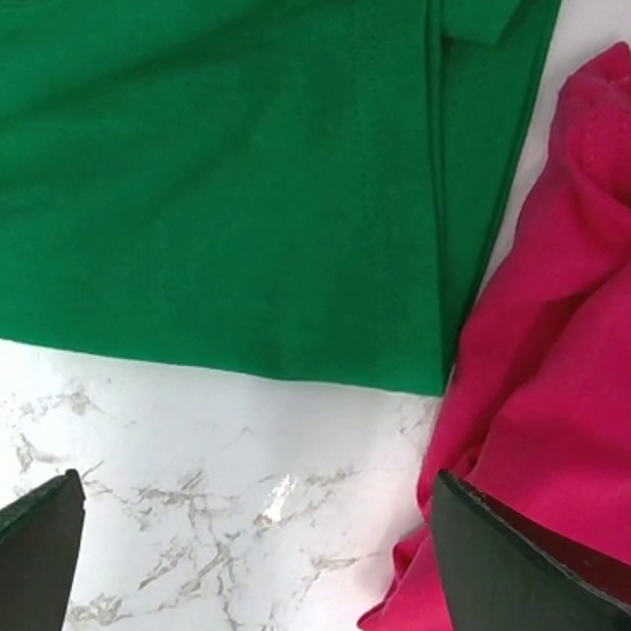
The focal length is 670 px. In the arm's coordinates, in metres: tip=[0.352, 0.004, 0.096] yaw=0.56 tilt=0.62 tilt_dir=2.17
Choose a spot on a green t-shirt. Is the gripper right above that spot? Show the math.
Green t-shirt: at (253, 182)
Where the gripper would land: (264, 404)
Offset right in the image ≈ -0.003 m
Offset up in the image ≈ 0.071 m
Image right, in the arm's axes = (cos(yaw), sin(yaw)) = (cos(0.56), sin(0.56)) = (0.847, 0.531)
Image up, in the arm's axes = (-sin(yaw), cos(yaw)) = (-0.531, 0.847)
Move = offset right × image right + offset up × image up = -0.003 × (0.847, 0.531) + 0.071 × (-0.531, 0.847) = (-0.040, 0.059) m
New position = tip + move = (0.352, 0.004) + (-0.040, 0.059) = (0.312, 0.063) m
Distance to move = √((-0.040)² + 0.059²) = 0.071 m
Lined up (within 0.02 m)? 0.071 ≥ 0.02, so no
